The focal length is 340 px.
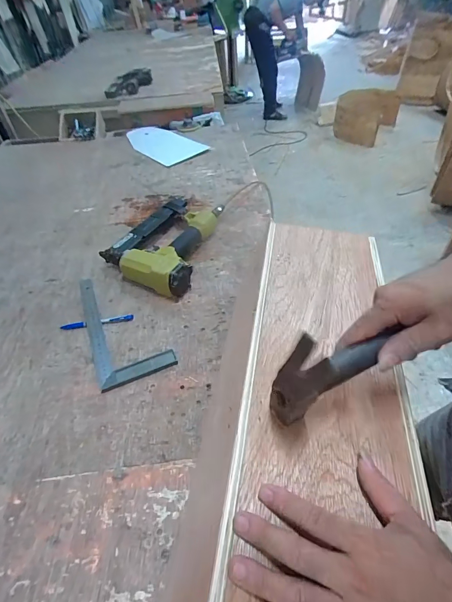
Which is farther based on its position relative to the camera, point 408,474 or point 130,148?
point 130,148

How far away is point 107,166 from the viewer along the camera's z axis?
3.678ft

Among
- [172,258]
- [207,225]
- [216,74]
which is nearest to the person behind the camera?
[172,258]

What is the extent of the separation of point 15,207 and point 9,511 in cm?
86.8

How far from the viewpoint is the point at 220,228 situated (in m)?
0.872

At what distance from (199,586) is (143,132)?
140.4 centimetres

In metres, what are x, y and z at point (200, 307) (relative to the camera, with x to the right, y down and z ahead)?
(-0.052, 0.013, 0.693)

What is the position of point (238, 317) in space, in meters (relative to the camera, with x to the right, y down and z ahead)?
(0.023, 0.031, 0.623)

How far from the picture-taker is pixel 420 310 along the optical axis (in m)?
0.298

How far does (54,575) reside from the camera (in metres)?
0.404

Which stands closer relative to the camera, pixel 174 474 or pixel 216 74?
pixel 174 474

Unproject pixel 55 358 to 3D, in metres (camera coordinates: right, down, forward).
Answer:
(-0.313, 0.107, 0.620)

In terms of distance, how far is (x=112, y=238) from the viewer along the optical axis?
0.850 m

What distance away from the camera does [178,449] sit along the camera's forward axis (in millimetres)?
499

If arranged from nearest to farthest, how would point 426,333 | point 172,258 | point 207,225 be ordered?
point 426,333, point 172,258, point 207,225

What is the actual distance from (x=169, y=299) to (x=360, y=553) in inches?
21.54

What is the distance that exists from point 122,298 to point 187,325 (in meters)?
0.166

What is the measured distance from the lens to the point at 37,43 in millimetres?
2085

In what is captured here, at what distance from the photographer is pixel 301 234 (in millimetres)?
553

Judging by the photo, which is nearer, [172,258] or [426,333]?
[426,333]

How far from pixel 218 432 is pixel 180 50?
2.564m

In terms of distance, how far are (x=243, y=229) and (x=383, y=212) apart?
1.608 m

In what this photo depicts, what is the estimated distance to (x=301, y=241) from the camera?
54.1 centimetres
